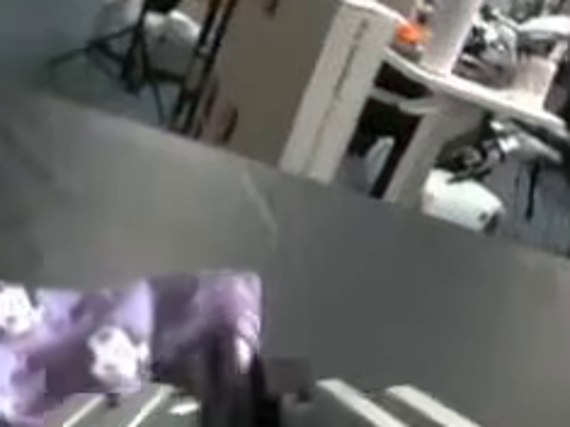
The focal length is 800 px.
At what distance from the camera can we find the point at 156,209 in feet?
1.69

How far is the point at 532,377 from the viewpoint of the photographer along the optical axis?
0.52 meters

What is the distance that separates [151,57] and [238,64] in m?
2.03

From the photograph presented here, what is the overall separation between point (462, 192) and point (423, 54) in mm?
1675

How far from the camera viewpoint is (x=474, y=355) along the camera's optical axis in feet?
1.70

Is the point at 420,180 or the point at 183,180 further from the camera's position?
the point at 420,180

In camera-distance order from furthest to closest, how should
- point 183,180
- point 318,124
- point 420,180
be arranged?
point 420,180 > point 318,124 > point 183,180

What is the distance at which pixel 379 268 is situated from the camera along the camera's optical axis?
58.3 centimetres

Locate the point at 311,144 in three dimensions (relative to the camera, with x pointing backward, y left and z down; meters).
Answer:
(-1.446, -0.045, -0.125)

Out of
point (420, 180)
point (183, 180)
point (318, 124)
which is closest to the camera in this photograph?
point (183, 180)

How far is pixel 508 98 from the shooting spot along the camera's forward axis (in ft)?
5.25

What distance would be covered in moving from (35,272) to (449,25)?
1.25 m

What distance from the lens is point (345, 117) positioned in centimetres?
144.0

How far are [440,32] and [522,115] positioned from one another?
0.23m

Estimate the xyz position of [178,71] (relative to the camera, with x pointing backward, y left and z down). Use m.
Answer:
(-3.752, 0.514, -0.676)

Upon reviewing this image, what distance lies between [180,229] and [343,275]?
11.6 centimetres

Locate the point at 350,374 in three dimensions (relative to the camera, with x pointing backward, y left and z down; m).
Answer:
(-0.437, -0.034, 0.086)

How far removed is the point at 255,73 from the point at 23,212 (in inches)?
50.27

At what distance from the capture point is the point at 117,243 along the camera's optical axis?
455 millimetres

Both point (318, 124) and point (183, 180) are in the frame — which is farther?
point (318, 124)

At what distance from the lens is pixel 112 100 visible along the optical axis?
3.25 m

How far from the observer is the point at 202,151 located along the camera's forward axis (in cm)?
64.4
